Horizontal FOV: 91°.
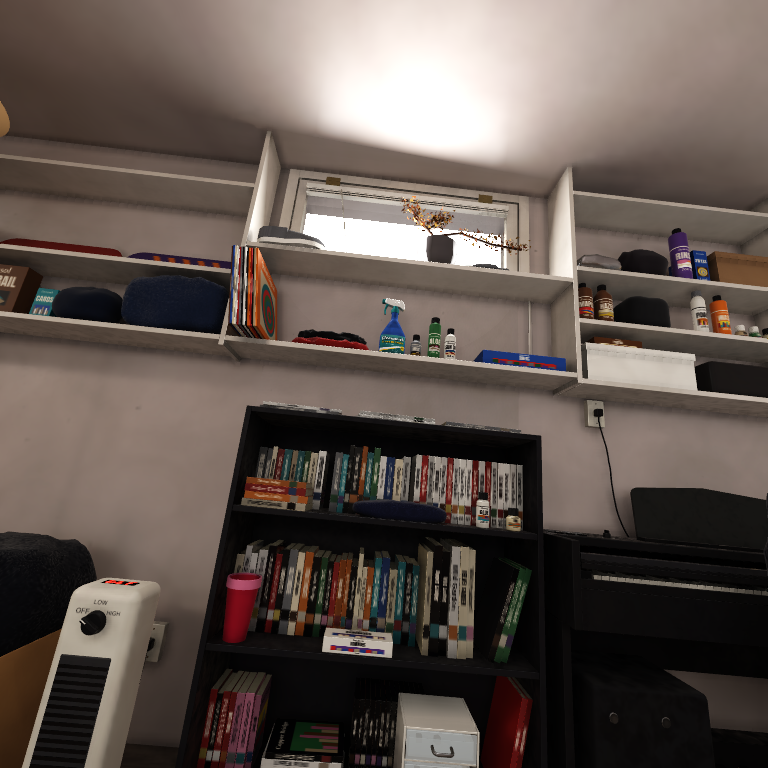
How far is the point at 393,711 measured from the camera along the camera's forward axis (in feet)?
3.75

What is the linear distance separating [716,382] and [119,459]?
2.36 metres

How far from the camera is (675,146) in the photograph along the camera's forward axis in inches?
62.09

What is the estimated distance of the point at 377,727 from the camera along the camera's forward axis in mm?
1130

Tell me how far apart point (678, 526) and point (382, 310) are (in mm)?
1422

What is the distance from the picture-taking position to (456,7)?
1.20 meters

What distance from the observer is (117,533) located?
1402 mm

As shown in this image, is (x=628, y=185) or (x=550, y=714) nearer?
(x=550, y=714)

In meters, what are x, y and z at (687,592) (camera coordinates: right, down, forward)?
(0.859, 0.590, 1.066)

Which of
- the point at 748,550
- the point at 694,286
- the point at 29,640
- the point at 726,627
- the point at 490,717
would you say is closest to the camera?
the point at 29,640

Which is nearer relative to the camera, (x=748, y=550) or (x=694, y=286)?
(x=748, y=550)

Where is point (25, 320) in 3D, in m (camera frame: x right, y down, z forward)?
(-1.349, -0.239, 1.418)

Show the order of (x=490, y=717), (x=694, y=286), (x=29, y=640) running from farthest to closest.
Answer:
(x=694, y=286) > (x=490, y=717) > (x=29, y=640)

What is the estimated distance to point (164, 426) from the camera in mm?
1515

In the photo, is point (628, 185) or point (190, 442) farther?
point (628, 185)

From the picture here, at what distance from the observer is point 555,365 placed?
1470 mm

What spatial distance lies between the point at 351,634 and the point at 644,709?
2.636 ft

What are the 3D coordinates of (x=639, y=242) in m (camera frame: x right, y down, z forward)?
(1.267, -0.701, 1.867)

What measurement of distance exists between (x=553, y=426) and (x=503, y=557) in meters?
0.57

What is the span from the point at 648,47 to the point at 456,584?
1.86 meters

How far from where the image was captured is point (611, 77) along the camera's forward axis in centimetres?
135.0

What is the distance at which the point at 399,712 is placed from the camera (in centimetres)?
108.8

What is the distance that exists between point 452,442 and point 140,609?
1.08 m
